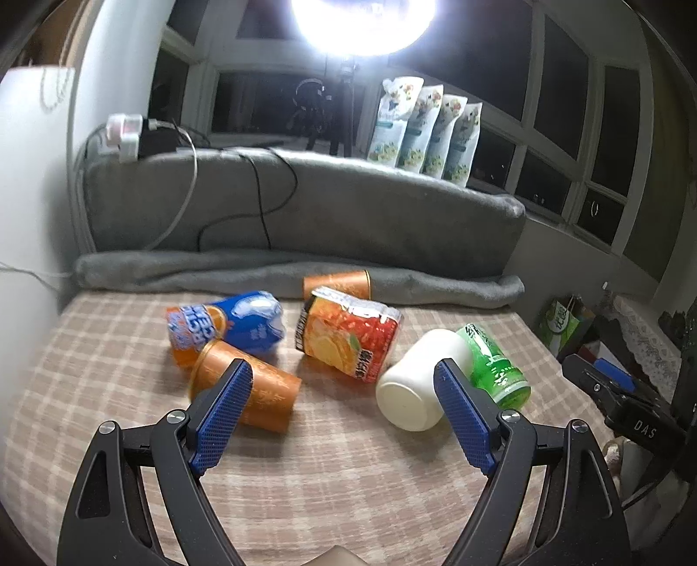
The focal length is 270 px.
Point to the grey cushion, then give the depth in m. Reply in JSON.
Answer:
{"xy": [305, 209], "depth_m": 0.359}

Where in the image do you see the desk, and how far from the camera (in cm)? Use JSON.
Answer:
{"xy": [349, 488], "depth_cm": 17.0}

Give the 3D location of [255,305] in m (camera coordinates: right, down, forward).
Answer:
(-0.086, 0.016, 0.253)

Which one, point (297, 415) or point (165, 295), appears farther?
point (165, 295)

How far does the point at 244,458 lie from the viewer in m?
0.175

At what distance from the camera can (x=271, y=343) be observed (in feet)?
0.852

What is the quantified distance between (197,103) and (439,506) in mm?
1216

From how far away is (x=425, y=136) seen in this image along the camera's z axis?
1.557ft

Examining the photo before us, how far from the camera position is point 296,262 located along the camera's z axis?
0.376m

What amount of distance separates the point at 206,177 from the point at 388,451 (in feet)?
1.258

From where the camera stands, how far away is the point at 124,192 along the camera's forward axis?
0.280 meters

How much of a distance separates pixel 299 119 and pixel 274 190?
801 mm

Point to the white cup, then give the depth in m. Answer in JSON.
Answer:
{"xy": [418, 388], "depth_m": 0.199}

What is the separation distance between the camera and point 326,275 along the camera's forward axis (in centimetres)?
33.9

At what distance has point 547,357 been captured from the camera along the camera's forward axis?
1.136 ft

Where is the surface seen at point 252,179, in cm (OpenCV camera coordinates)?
(-12.1, -14.7, 32.1)

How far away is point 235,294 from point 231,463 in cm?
23.5

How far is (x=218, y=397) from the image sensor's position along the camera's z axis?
83mm

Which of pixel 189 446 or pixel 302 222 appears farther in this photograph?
pixel 302 222

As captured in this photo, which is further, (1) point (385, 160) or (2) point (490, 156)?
(2) point (490, 156)
